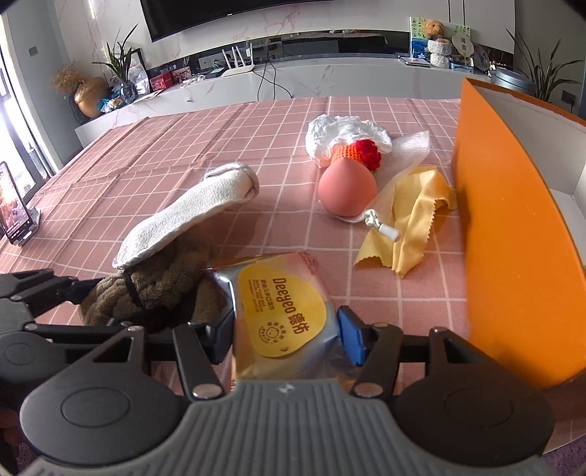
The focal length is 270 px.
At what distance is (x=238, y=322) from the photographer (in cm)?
12.7

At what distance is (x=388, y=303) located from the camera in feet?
0.620

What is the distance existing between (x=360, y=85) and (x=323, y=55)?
0.364 meters

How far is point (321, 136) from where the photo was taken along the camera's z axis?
316mm

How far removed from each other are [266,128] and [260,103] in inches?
6.21

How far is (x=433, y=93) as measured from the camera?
1.194 m

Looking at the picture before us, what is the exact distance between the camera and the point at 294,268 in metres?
0.160

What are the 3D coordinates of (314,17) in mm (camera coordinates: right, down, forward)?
(148, -1352, 1202)

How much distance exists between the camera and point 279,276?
153mm

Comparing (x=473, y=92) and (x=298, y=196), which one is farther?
(x=298, y=196)

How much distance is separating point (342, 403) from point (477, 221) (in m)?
0.192

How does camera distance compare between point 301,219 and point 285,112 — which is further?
point 285,112

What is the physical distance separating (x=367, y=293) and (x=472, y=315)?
8.2 cm

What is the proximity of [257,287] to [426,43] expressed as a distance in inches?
69.66

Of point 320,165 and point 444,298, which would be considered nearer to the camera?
point 444,298

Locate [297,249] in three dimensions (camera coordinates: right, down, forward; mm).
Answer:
(7, 2, 237)

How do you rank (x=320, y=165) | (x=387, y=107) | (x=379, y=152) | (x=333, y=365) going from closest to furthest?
1. (x=333, y=365)
2. (x=379, y=152)
3. (x=320, y=165)
4. (x=387, y=107)

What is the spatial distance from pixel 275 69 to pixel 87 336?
1556 mm

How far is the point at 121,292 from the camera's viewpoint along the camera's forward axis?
171mm

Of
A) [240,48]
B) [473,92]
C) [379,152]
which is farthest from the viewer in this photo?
[240,48]

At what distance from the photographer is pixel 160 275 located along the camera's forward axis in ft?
0.615

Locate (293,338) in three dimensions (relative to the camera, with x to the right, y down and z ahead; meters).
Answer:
(0.002, 0.043, 0.124)

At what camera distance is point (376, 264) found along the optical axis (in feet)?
0.698
